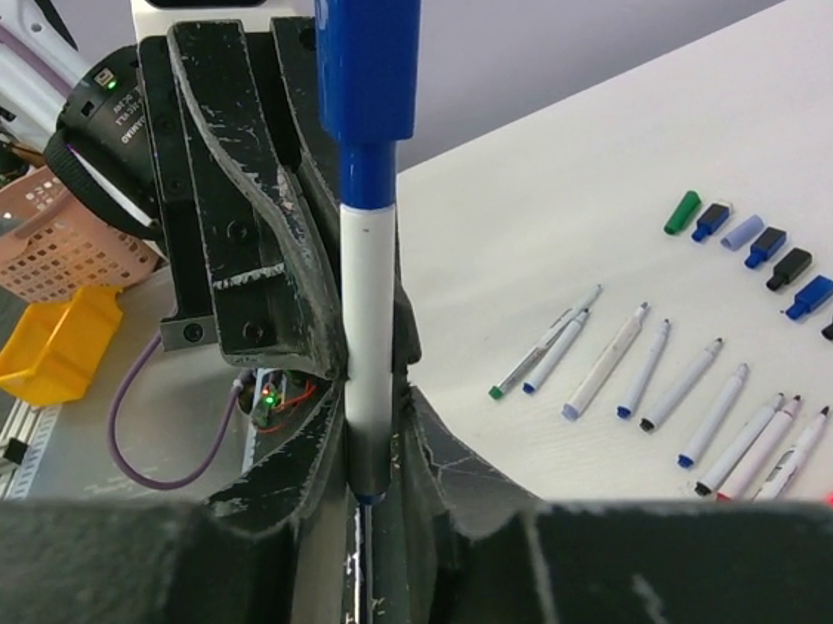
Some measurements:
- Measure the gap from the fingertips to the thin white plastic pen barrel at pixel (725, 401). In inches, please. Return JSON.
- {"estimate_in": 12.7}
